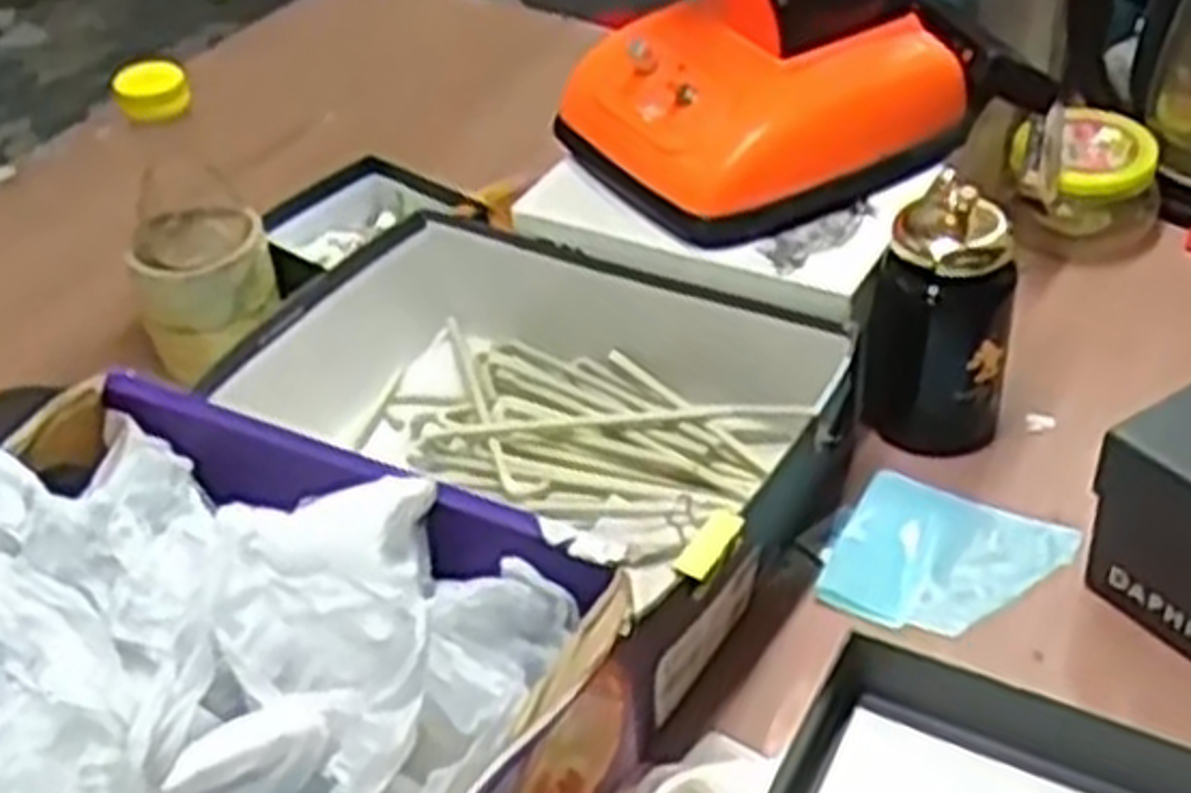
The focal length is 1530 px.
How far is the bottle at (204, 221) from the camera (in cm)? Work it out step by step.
Edges: (140, 59), (211, 370)
Physical size ≈ 19.5 cm
Size in the image = √((211 - 140)² + (370 - 59)²) = 319 px
Distance from the camera = focal length × physical size / size in the image = 1530 × 19.5 / 319 = 93.5 cm
